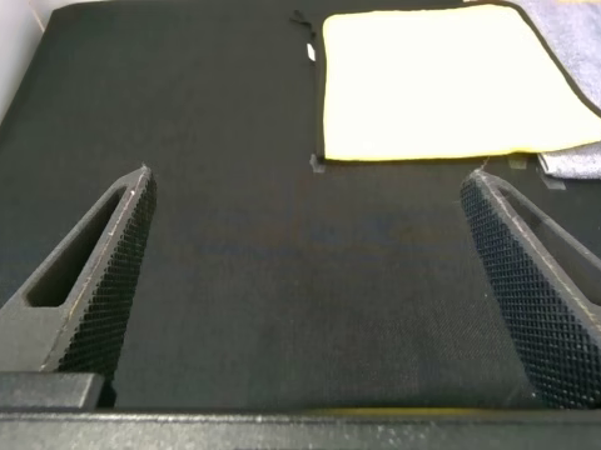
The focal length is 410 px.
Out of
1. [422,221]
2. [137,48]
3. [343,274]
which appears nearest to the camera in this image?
[343,274]

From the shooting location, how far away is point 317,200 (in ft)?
1.302

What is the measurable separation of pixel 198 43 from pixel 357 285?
423 mm

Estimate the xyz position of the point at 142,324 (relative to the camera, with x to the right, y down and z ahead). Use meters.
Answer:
(-0.125, 0.079, 0.311)

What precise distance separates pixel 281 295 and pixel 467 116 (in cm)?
30.7

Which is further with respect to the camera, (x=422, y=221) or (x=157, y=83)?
(x=157, y=83)

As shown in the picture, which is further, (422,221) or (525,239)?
(422,221)

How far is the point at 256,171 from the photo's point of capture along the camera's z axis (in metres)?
0.414

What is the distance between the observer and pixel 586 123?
0.471 m

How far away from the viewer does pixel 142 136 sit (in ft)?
1.434

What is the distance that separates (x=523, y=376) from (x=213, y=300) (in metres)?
0.241

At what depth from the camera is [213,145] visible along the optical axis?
1.424 ft

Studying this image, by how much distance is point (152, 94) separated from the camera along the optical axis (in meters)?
0.486

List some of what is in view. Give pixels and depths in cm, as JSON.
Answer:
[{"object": "yellow towel", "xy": [448, 81], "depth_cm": 51.0}]

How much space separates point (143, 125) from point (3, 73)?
0.660 feet

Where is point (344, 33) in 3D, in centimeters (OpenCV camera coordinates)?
(6.1, -26.9, 56.8)

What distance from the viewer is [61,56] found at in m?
0.528

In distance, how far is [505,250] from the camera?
0.101 m
